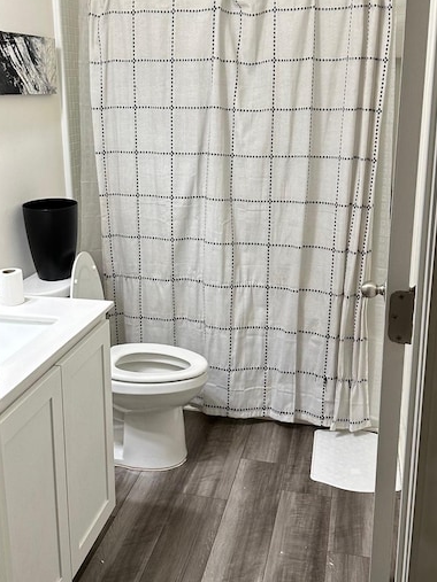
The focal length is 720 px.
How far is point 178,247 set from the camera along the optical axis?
304 cm

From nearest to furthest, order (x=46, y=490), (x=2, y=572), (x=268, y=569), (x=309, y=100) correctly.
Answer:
(x=2, y=572)
(x=46, y=490)
(x=268, y=569)
(x=309, y=100)

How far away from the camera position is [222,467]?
2786 millimetres

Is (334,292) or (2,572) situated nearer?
(2,572)

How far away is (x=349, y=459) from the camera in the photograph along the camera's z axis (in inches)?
112

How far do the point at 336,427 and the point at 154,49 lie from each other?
67.4 inches

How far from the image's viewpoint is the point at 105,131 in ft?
9.64

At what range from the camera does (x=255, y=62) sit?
2.75 metres

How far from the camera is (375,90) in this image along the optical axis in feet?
8.76

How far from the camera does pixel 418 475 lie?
43.5 inches

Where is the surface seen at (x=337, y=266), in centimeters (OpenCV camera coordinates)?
(47, -10, 287)

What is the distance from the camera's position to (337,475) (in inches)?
108

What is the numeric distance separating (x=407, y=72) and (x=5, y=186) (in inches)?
69.8

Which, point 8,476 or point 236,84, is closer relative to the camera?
point 8,476

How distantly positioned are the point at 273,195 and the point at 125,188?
0.63 metres

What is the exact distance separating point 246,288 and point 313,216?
0.41m

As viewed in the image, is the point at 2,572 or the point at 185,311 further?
the point at 185,311

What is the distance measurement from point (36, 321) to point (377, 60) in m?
1.57

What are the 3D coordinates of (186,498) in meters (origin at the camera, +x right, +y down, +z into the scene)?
(-0.11, 0.74, 2.57)

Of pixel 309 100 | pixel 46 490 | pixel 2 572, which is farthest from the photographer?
pixel 309 100

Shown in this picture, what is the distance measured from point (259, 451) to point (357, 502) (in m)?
0.48

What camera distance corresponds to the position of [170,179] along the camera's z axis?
2.95m

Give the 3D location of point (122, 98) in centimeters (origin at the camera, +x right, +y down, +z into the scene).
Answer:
(-39, -79, 288)
